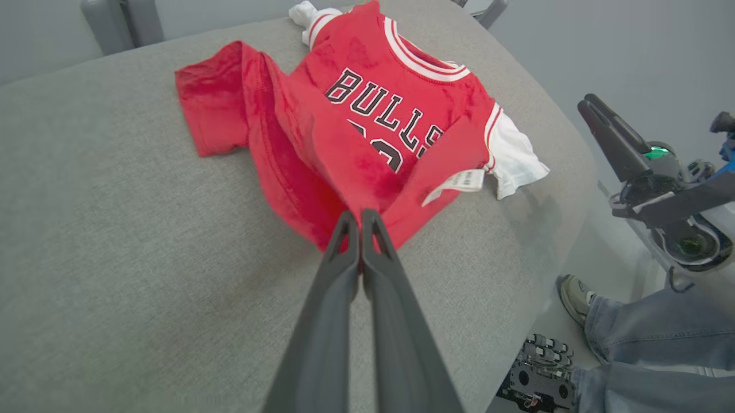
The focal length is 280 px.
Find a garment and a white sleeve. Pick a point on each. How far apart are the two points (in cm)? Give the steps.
Garment: pixel (337, 124), depth ≈ 24.9 cm
White sleeve: pixel (517, 168), depth ≈ 37.0 cm
Gap in the image plane ≈ 22.3 cm
Depth gap = 37.0 - 24.9 = 12.1 cm
Distance = sqrt(gap in the image plane^2 + depth gap^2) = sqrt(22.3^2 + 12.1^2) = 25.4 cm
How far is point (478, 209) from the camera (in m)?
0.34
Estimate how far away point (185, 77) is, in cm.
25.7
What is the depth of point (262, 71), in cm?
24.5
